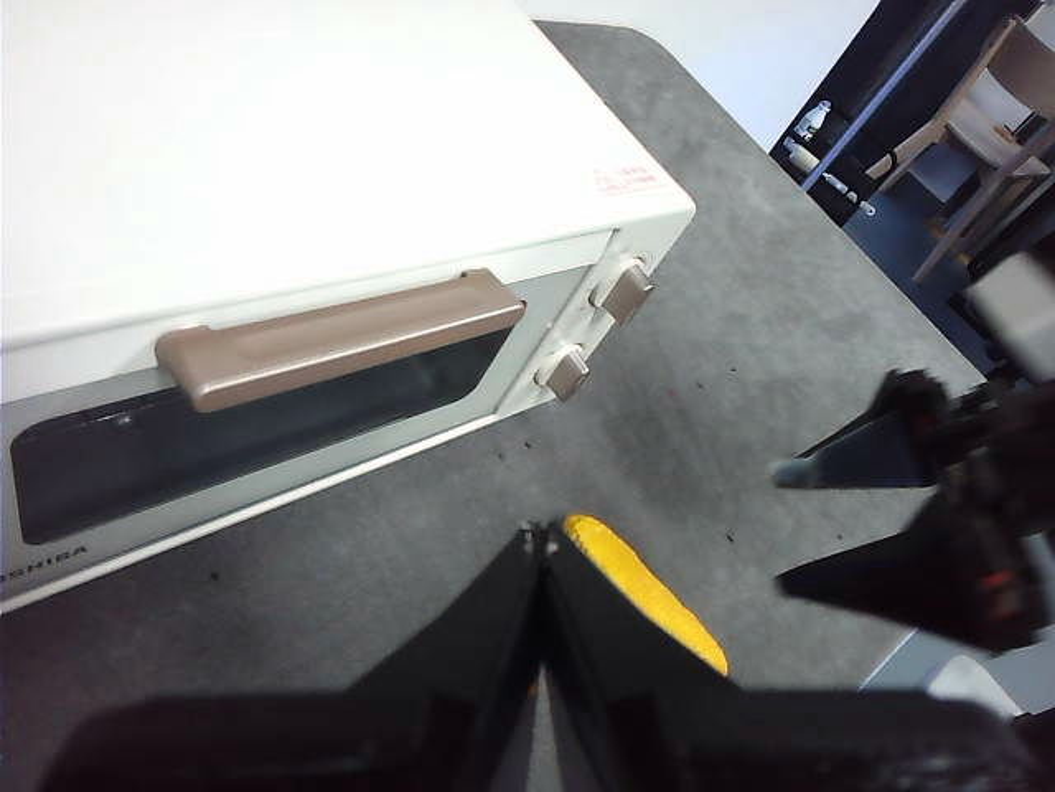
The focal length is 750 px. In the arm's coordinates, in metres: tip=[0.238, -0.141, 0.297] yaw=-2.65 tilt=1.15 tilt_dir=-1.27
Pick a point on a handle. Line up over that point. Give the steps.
Handle: pixel (239, 363)
Spot straight below the gripper: below the image
Gap right in the image ≈ -0.067 m
Gap up in the image ≈ 0.105 m
Image right, in the arm's axes = (cos(yaw), sin(yaw)) = (cos(-2.65), sin(-2.65)) = (-0.882, -0.472)
Image up, in the arm's axes = (-sin(yaw), cos(yaw)) = (0.472, -0.882)
Move = gap right × image right + gap up × image up = -0.067 × (-0.882, -0.472) + 0.105 × (0.472, -0.882) = (0.109, -0.061) m
Goal = tip + move = (0.238, -0.141) + (0.109, -0.061) = (0.347, -0.202) m
Distance to move = √(0.109² + (-0.061)²) = 0.125 m
Lined up already (within 0.02 m)? 0.125 ≥ 0.02, so no
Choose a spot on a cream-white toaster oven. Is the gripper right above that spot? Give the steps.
Cream-white toaster oven: pixel (320, 238)
Spot straight below the gripper: below the image
Gap right in the image ≈ -0.056 m
Gap up in the image ≈ 0.159 m
Image right, in the arm's axes = (cos(yaw), sin(yaw)) = (cos(-2.65), sin(-2.65)) = (-0.882, -0.472)
Image up, in the arm's axes = (-sin(yaw), cos(yaw)) = (0.472, -0.882)
Move = gap right × image right + gap up × image up = -0.056 × (-0.882, -0.472) + 0.159 × (0.472, -0.882) = (0.124, -0.114) m
Goal = tip + move = (0.238, -0.141) + (0.124, -0.114) = (0.362, -0.255) m
Distance to move = √(0.124² + (-0.114)²) = 0.168 m
Lined up (within 0.02 m)? 0.168 ≥ 0.02, so no
